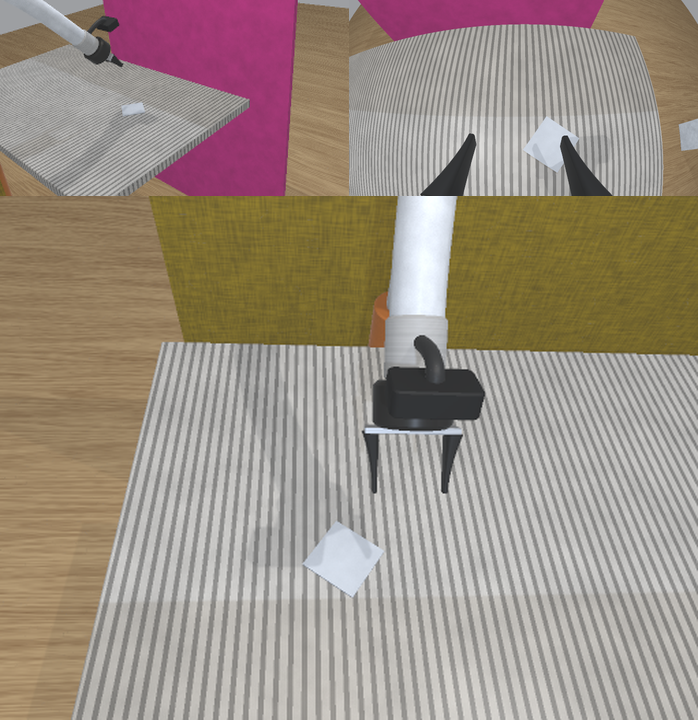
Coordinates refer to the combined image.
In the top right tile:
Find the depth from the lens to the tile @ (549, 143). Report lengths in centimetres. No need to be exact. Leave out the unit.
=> 25
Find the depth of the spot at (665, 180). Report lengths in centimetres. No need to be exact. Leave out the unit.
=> 94
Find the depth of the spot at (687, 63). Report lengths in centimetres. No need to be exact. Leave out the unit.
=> 139
